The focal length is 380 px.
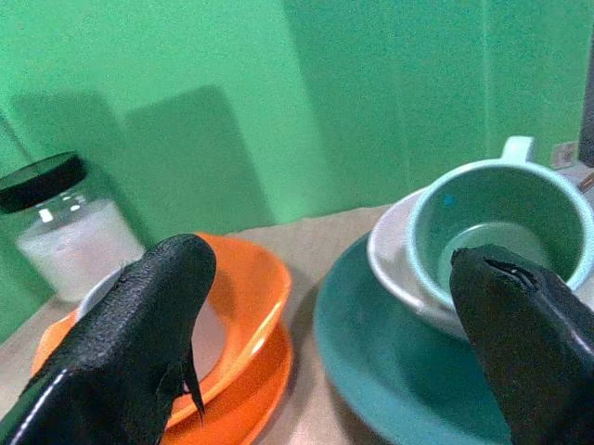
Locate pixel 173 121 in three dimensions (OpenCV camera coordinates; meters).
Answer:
(-0.136, -0.110, 0.404)

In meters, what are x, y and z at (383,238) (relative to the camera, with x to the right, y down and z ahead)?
(0.058, 0.010, 0.260)

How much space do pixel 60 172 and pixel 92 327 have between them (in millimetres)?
386

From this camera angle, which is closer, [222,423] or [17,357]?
[222,423]

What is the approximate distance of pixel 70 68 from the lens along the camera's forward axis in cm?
38.8

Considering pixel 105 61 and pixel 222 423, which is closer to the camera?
pixel 222 423

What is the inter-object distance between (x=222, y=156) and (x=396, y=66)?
7.95 inches

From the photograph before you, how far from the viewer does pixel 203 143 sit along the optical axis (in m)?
0.411

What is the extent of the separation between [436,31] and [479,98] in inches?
2.90

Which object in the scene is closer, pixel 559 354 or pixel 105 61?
pixel 559 354

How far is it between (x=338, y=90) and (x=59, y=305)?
396mm

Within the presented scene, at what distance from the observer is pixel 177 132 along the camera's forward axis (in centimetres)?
40.9

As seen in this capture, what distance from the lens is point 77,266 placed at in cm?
40.8

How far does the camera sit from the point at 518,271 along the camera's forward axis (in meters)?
0.077

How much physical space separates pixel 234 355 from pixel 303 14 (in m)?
0.293

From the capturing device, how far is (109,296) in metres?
0.067

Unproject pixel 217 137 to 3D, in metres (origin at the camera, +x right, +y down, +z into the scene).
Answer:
(-0.089, -0.093, 0.406)

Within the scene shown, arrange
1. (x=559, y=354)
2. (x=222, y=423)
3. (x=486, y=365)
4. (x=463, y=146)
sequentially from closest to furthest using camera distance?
1. (x=559, y=354)
2. (x=486, y=365)
3. (x=222, y=423)
4. (x=463, y=146)

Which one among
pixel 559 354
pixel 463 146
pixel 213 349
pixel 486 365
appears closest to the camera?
pixel 559 354

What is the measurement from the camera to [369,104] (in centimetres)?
36.3

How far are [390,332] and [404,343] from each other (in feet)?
0.041

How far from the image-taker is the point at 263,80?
367 mm

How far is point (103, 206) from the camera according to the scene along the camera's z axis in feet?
1.372
